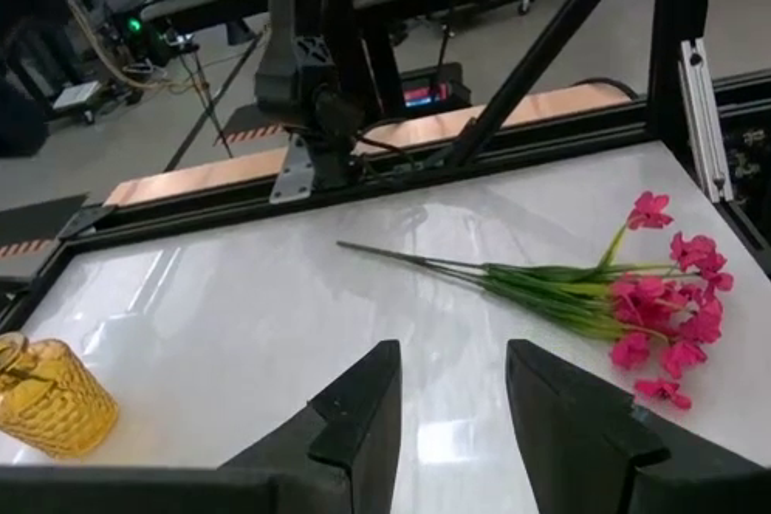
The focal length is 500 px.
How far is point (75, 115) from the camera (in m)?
3.742
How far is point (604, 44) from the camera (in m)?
2.772
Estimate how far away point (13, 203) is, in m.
3.012
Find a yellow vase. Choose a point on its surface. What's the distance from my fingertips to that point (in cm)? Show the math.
Where the fingertips would meet: pixel (453, 371), depth ≈ 11.0 cm
Yellow vase: pixel (42, 400), depth ≈ 37.7 cm
Ahead = object depth - fingertip depth = 37.7 - 11.0 = 26.7 cm
Right of the fingertips ≈ -28.6 cm
Down from the fingertips ≈ 7.0 cm
Straight-line distance = √(ahead² + right² + down²) = √(26.7² + (-28.6)² + 7.0²) = 39.7 cm
